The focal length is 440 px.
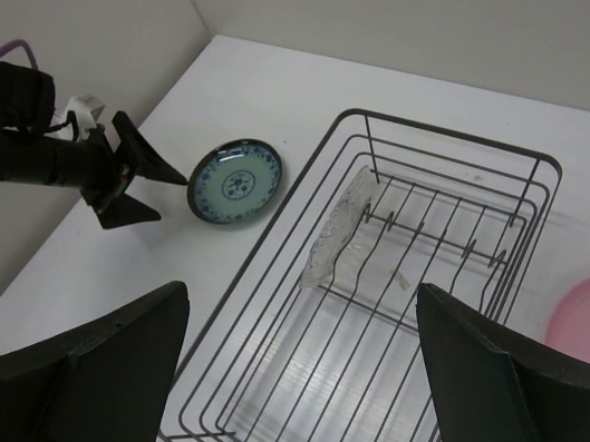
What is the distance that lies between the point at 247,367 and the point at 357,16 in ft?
1.66

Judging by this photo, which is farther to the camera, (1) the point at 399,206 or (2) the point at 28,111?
(1) the point at 399,206

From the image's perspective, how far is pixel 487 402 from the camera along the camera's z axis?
83 millimetres

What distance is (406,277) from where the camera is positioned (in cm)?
51.1

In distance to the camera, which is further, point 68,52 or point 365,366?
point 68,52

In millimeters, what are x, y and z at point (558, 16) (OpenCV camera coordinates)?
(290, -227, 471)

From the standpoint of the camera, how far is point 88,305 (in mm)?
637

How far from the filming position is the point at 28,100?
470mm

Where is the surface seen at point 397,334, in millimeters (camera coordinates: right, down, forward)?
(115, 127, 480)

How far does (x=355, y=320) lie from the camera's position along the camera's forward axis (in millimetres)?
503

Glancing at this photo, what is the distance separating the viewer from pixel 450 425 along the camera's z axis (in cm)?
10.8

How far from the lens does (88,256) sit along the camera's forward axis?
683 mm

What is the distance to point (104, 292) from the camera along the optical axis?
640 millimetres

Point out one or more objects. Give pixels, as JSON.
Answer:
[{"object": "glass plate", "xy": [336, 234]}]

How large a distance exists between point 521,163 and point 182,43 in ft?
2.10

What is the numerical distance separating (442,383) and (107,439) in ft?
0.27

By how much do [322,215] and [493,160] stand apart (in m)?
0.23
